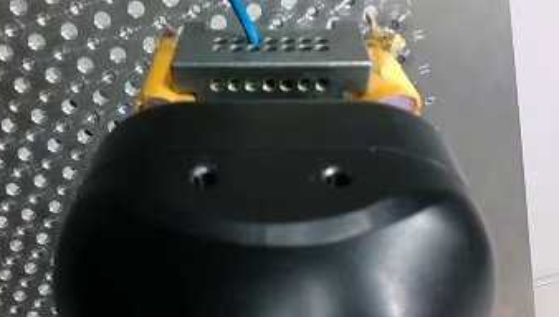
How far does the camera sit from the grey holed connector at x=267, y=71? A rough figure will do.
147 millimetres
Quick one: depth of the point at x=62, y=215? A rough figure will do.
323 millimetres
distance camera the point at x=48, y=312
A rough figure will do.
359 millimetres
